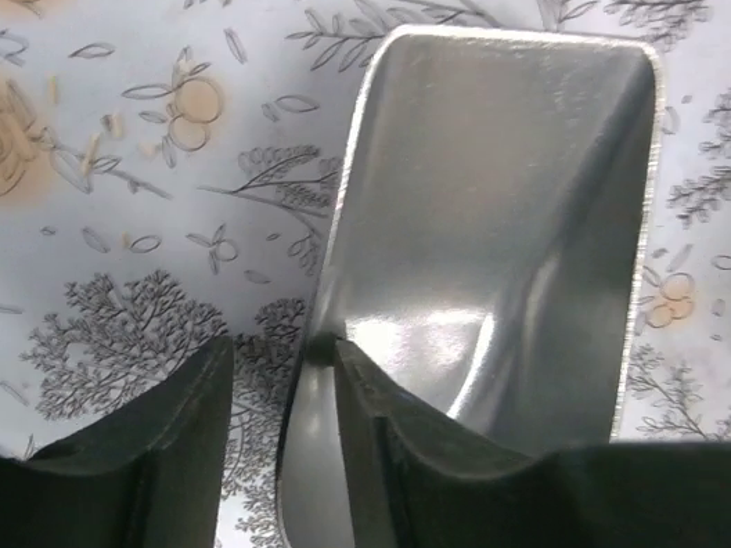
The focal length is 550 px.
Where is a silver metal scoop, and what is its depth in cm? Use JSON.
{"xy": [485, 252], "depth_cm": 13.0}
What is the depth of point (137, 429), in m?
0.084
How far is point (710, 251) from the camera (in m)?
0.150
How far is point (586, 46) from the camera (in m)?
0.094
